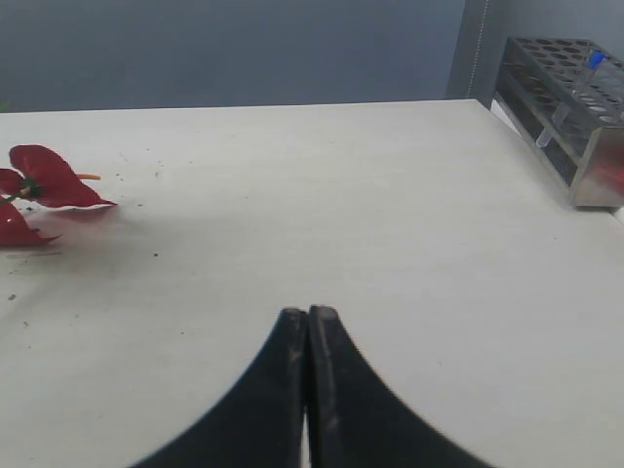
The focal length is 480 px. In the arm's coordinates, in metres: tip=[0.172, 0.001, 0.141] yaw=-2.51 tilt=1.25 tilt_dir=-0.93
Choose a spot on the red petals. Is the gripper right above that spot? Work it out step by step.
Red petals: pixel (44, 175)
Spot straight below the gripper: below the picture
Error right in the picture ≈ -0.217 m
Error up in the picture ≈ 0.258 m
Picture right, in the arm's axes = (cos(yaw), sin(yaw)) = (cos(-2.51), sin(-2.51)) = (-0.807, -0.590)
Picture up, in the arm's axes = (-sin(yaw), cos(yaw)) = (0.590, -0.807)
Move = error right × picture right + error up × picture up = -0.217 × (-0.807, -0.590) + 0.258 × (0.590, -0.807) = (0.327, -0.080) m
New position = tip + move = (0.172, 0.001) + (0.327, -0.080) = (0.499, -0.079) m
Length of the move = √(0.327² + (-0.080)²) = 0.337 m
Lined up (within 0.02 m)? 0.337 ≥ 0.02, so no
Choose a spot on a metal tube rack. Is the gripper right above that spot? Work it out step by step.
Metal tube rack: pixel (570, 108)
Spot straight below the gripper: below the picture
Error right in the picture ≈ 0.251 m
Error up in the picture ≈ 0.348 m
Picture right, in the arm's axes = (cos(yaw), sin(yaw)) = (cos(-2.51), sin(-2.51)) = (-0.807, -0.590)
Picture up, in the arm's axes = (-sin(yaw), cos(yaw)) = (0.590, -0.807)
Move = error right × picture right + error up × picture up = 0.251 × (-0.807, -0.590) + 0.348 × (0.590, -0.807) = (0.003, -0.429) m
New position = tip + move = (0.172, 0.001) + (0.003, -0.429) = (0.175, -0.428) m
Length of the move = √(0.003² + (-0.429)²) = 0.429 m
Lined up (within 0.02 m)? 0.429 ≥ 0.02, so no
